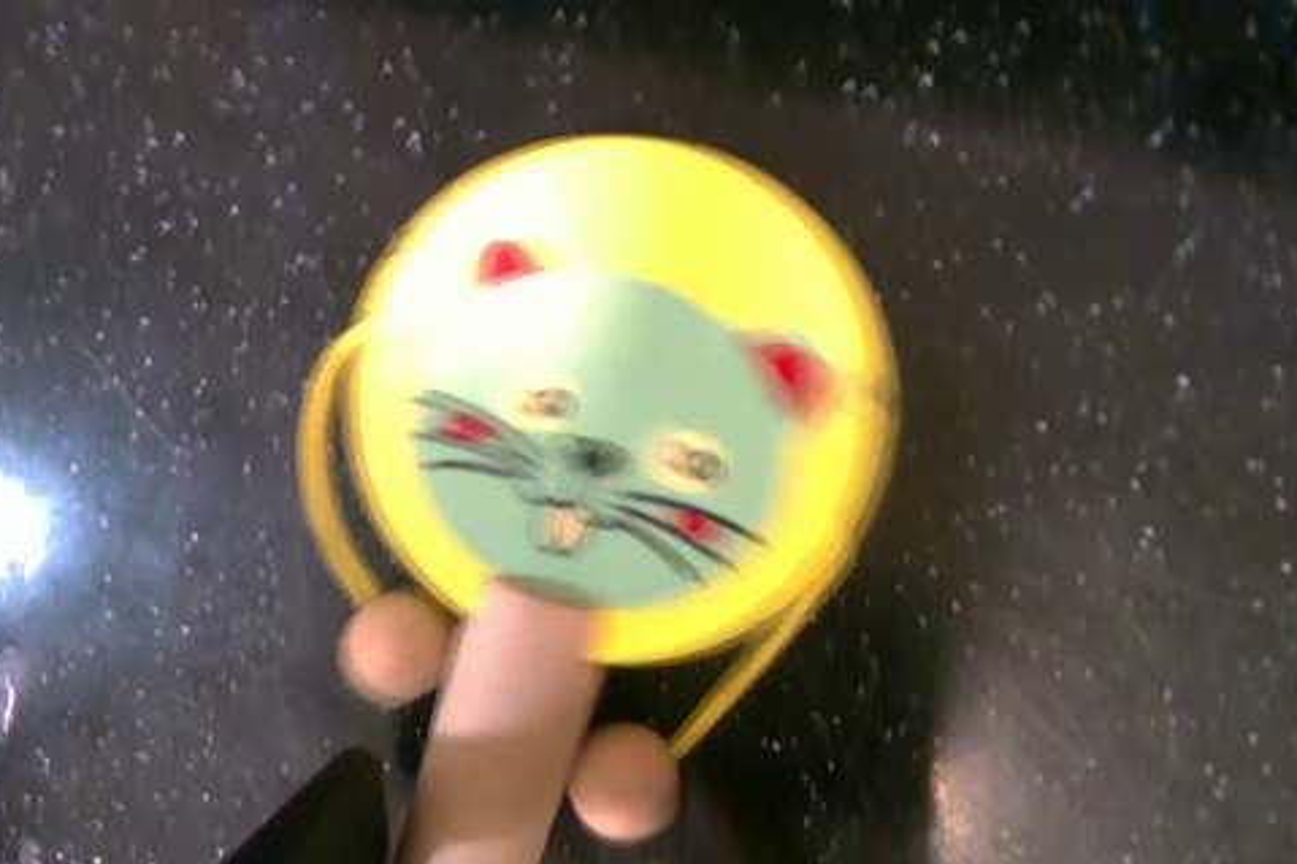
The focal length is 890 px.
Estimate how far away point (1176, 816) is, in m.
0.090
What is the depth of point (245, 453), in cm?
9.9
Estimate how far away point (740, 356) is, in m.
0.079
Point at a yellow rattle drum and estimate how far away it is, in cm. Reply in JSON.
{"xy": [613, 407], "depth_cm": 8.2}
